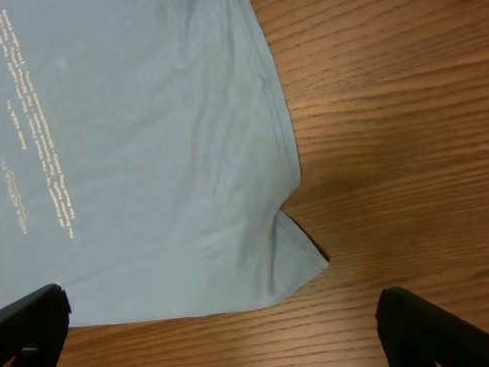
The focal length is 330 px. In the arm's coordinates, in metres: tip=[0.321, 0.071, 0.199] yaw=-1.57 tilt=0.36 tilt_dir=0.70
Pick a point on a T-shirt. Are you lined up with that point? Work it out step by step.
T-shirt: pixel (99, 167)
Spot straight below the gripper: (278, 186)
Error right in the picture ~ -0.184 m
Error up in the picture ~ 0.011 m
Picture right, in the arm's axes = (cos(yaw), sin(yaw)) = (cos(-1.57), sin(-1.57)) = (0.001, -1.000)
Picture up, in the arm's axes = (-sin(yaw), cos(yaw)) = (1.000, 0.001)
Move = error right * picture right + error up * picture up = -0.184 * (0.001, -1.000) + 0.011 * (1.000, 0.001) = (0.011, 0.184) m
Target = tip + move = (0.321, 0.071) + (0.011, 0.184) = (0.332, 0.255) m
Distance to move = sqrt(0.011**2 + 0.184**2) = 0.184 m
Lined up (within 0.02 m)? 0.184 >= 0.02, so no
